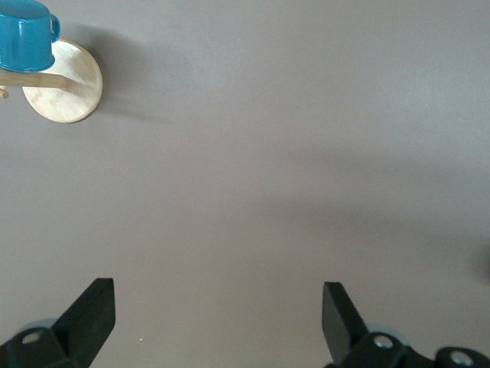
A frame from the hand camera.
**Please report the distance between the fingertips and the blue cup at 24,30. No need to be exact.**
approx. 16 in

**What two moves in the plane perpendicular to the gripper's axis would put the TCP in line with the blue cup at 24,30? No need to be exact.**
left by 10 in and up by 8 in

